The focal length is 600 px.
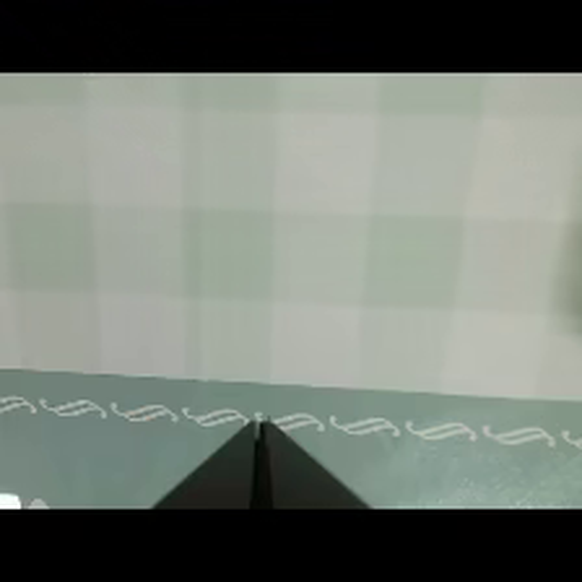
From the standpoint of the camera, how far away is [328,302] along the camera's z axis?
0.885 feet

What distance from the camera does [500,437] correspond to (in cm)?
28.1

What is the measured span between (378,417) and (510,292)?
82 millimetres

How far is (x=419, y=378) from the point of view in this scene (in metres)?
0.28

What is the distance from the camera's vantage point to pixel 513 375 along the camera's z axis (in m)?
0.27

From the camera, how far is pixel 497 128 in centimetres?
24.0

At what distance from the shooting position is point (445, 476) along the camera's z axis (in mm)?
290

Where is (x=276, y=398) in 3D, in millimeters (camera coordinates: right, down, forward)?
(12, 36, 286)

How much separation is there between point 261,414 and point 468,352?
0.10m

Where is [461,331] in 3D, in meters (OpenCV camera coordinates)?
(0.094, 0.004, 0.268)

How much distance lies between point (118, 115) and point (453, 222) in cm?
14.9

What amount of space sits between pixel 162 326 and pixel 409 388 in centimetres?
11.9

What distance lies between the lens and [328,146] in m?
0.25

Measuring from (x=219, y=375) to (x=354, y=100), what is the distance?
0.14 m

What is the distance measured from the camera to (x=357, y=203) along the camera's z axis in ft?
0.83

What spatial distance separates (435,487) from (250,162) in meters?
0.18

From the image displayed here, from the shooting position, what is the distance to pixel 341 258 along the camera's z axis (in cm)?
26.3

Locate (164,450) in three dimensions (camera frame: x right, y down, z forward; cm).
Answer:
(-4.4, 6.4, 30.1)
